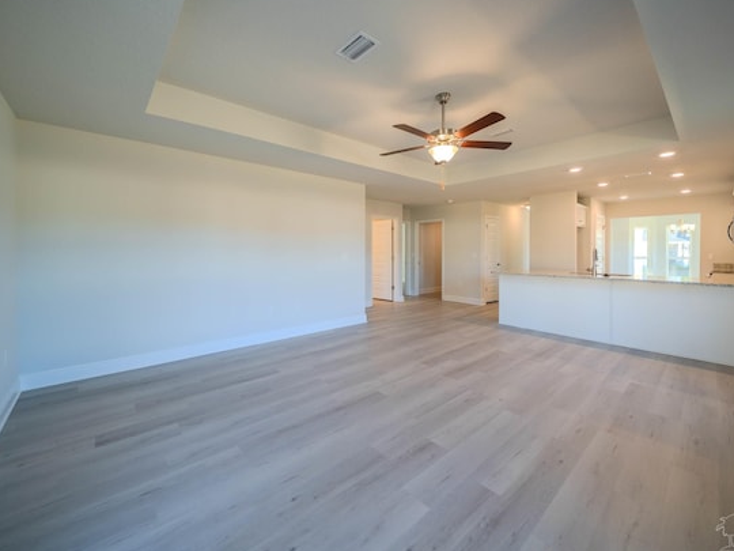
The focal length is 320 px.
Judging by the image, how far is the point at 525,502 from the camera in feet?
5.76

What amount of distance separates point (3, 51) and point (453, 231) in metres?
7.98

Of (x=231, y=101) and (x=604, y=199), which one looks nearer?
(x=231, y=101)

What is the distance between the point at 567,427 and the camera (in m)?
2.50

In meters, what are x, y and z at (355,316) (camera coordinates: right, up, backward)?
(-0.24, -0.75, -6.01)

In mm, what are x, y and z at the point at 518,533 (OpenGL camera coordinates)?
(713, -1221, -1565)

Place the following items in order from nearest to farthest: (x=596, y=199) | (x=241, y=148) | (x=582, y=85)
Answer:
(x=582, y=85) < (x=241, y=148) < (x=596, y=199)

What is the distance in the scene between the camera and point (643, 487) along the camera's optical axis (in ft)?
6.20

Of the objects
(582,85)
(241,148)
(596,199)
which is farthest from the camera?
(596,199)

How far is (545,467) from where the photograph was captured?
2.05 meters

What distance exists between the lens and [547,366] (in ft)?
12.4

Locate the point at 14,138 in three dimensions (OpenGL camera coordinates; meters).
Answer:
(-3.33, 1.30, -2.88)

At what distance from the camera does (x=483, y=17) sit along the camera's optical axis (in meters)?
2.14

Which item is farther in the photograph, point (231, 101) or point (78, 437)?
point (231, 101)

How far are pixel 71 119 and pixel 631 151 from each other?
6.20m

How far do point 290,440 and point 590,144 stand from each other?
4.94 metres

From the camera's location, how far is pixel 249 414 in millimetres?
2661

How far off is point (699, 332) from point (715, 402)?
1.49 meters

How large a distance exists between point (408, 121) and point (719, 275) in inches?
241

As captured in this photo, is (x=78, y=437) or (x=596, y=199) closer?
(x=78, y=437)

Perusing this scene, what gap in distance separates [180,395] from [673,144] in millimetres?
5964

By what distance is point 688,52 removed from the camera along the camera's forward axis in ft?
6.89

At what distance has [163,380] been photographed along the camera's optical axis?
3.34 m
